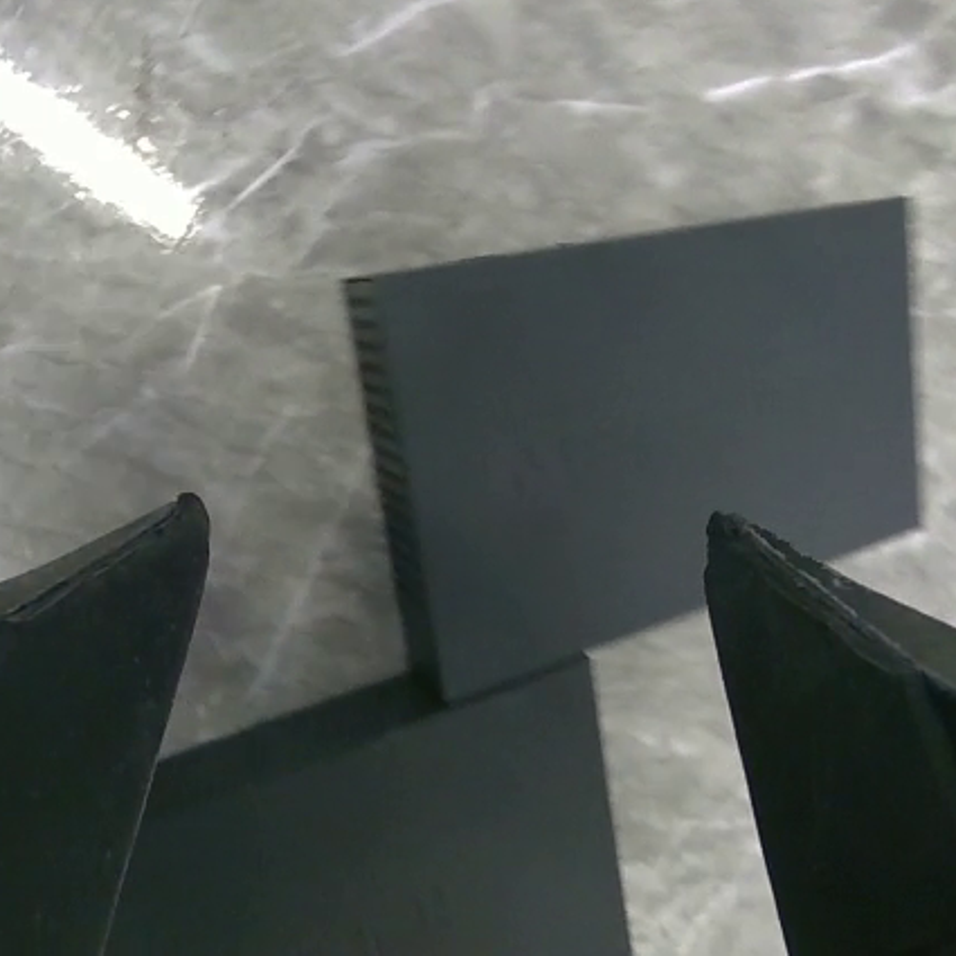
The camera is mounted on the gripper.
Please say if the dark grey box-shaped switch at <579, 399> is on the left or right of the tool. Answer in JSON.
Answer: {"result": "right"}
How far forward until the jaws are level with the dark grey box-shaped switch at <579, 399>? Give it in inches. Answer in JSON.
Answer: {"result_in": 2.2}
